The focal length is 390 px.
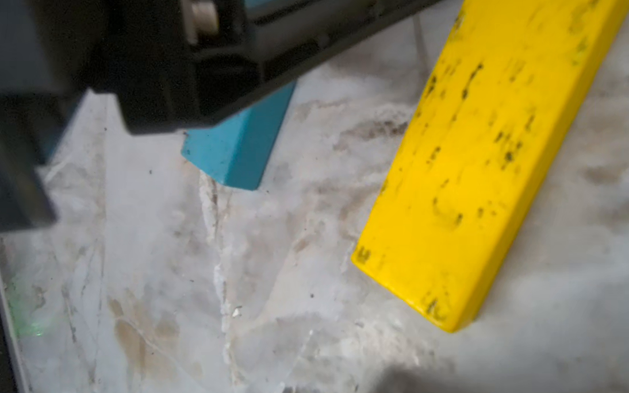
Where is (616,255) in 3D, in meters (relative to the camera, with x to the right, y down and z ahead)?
(0.061, 0.011, 0.071)

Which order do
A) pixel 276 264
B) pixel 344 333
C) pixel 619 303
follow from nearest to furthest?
pixel 619 303
pixel 344 333
pixel 276 264

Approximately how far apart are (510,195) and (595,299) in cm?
2.7

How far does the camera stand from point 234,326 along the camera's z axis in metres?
0.139

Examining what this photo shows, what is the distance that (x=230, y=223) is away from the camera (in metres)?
0.147

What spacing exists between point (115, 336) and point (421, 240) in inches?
6.49

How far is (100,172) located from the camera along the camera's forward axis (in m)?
0.219

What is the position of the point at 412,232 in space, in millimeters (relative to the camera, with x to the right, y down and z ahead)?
(22, 8, 84)

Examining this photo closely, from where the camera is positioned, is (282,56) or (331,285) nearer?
(282,56)

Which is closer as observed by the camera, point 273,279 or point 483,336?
point 483,336

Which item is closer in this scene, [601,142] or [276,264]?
[601,142]

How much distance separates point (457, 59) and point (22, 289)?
29.8 centimetres

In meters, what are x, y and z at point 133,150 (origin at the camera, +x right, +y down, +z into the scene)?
(-0.086, -0.020, 0.200)

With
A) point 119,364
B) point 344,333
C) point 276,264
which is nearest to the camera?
point 344,333

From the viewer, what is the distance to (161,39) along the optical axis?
0.071m

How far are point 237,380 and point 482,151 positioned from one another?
10.8 centimetres

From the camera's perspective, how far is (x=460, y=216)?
0.078 meters

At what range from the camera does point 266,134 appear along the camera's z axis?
13.3 cm

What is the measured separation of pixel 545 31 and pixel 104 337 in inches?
8.34

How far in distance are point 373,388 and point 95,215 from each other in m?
0.177

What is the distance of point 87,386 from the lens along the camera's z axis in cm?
20.1

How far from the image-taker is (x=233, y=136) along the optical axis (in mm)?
129

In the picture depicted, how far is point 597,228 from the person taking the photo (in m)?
0.074
